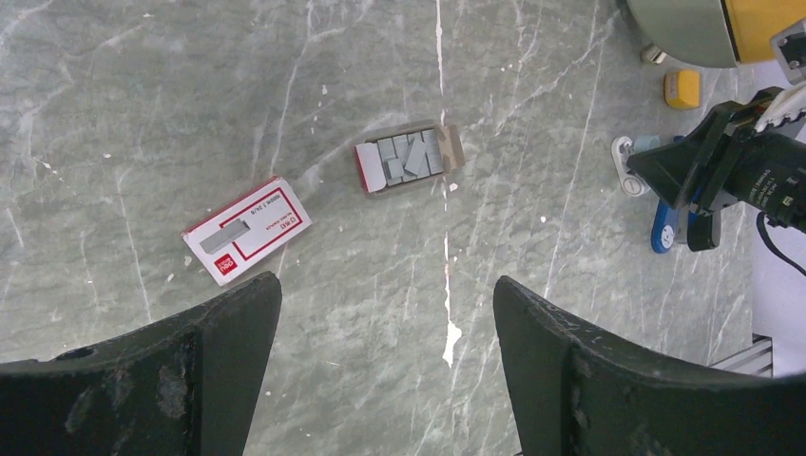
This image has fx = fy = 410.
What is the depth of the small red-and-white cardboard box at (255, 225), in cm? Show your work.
Physical size ≈ 6.7 cm
Opposite edges: (200, 260), (298, 200)
Apparent size = √((298 - 200)² + (260 - 200)²) = 115 px
Depth = focal length · physical size / apparent size = 410 · 6.7 / 115 = 23.9 cm
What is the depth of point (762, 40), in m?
0.379
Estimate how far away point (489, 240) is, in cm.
36.7
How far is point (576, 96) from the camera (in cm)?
42.2
